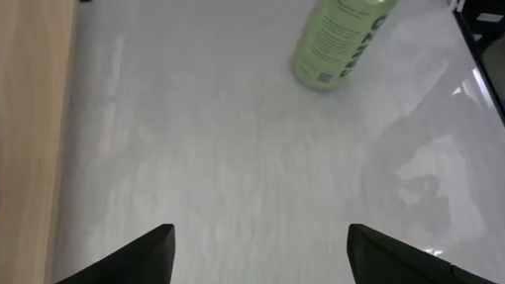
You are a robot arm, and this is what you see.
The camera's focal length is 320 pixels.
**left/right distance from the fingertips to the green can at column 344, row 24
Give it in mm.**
88 mm to the right

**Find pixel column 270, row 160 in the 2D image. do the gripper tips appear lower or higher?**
lower

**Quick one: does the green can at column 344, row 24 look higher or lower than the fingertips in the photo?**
higher

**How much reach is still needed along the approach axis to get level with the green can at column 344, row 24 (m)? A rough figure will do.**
0.21 m

